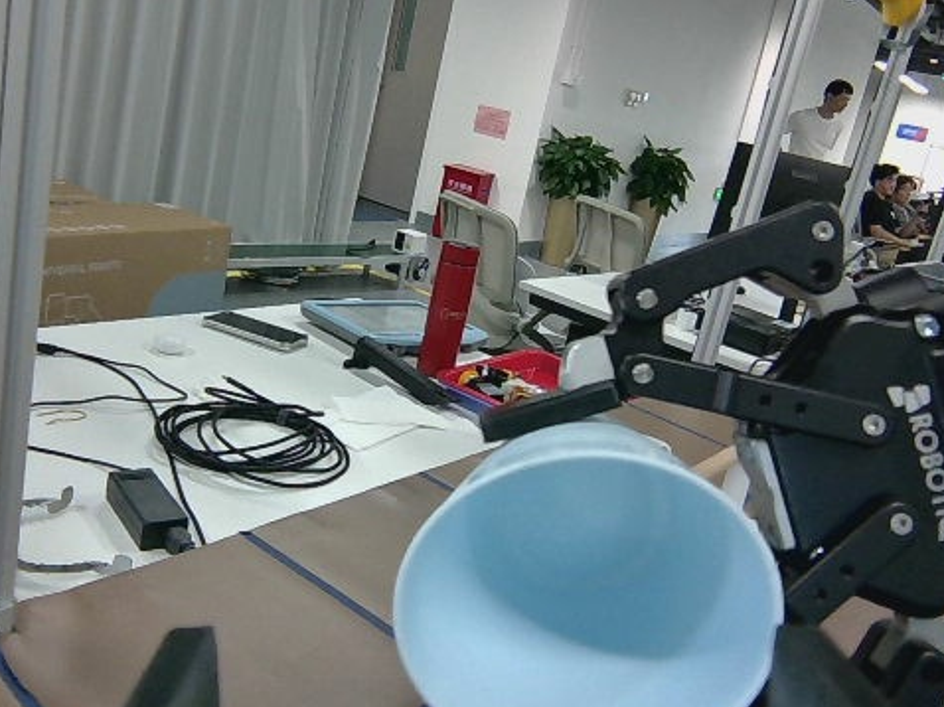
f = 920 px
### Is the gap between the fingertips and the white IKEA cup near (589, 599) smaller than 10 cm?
yes

